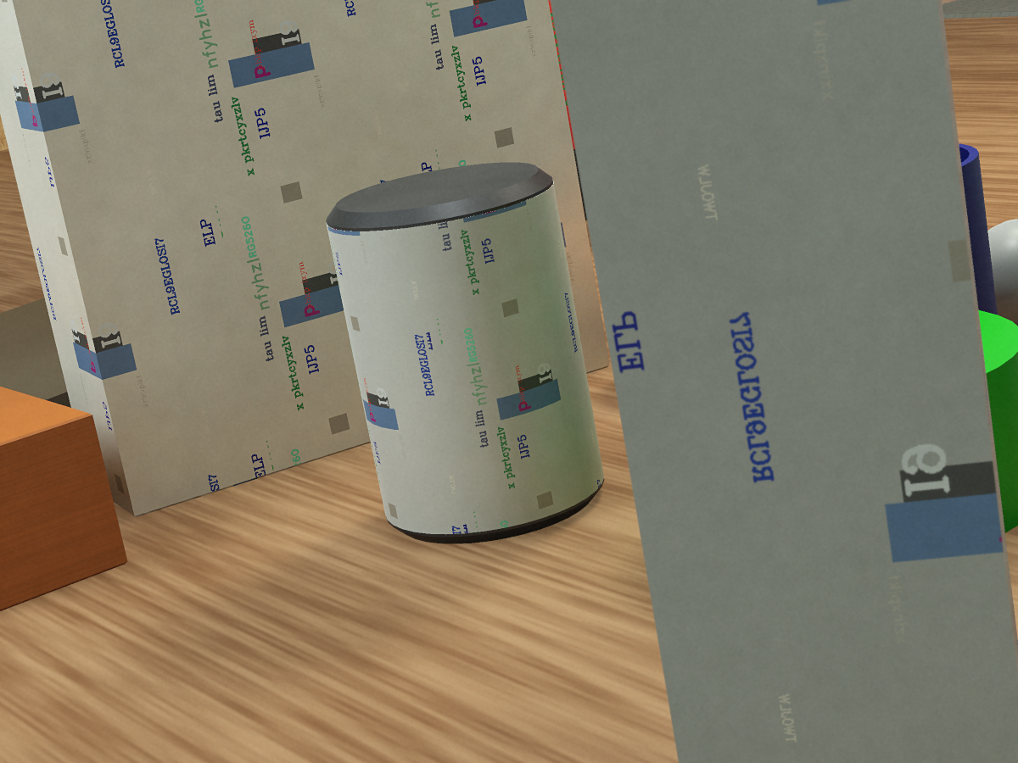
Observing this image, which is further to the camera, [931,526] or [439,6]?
[439,6]

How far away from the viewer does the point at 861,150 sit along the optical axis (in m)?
0.294

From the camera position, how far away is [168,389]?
74.7 cm

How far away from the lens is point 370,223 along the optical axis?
63.4 centimetres

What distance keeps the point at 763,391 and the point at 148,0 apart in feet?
1.528

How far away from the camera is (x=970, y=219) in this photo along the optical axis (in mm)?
681

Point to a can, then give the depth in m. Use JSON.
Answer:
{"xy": [467, 351], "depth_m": 0.637}

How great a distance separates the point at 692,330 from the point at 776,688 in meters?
0.059

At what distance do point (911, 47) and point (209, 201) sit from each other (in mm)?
484

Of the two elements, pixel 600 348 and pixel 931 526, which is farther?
pixel 600 348

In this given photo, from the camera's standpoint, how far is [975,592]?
0.310m

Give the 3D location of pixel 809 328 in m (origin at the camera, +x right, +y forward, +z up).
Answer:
(0.044, 0.303, 0.008)

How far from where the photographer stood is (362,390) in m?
0.667

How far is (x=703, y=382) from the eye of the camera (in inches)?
12.15

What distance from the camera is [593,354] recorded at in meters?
0.829

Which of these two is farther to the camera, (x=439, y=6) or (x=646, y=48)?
(x=439, y=6)

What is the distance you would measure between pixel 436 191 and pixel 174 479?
171 millimetres

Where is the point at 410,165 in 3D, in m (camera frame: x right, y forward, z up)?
(-0.037, 0.778, 0.082)
